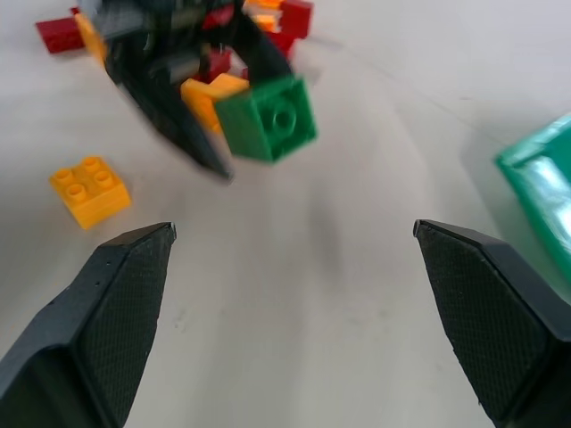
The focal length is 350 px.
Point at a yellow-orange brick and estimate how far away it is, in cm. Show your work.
Location: (90, 189)
Endpoints: (77, 166), (106, 218)
Size in pixels = √((106 − 77)² + (218 − 166)²) = 60 px
Real size ≈ 3.5 cm
Distance from the camera = focal length × real size / size in pixels = 350 × 3.5 / 60 = 20.4 cm
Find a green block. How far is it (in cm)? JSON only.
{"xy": [266, 120], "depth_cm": 15.9}
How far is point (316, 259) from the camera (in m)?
0.200
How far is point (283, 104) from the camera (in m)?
0.161
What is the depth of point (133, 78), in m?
0.159
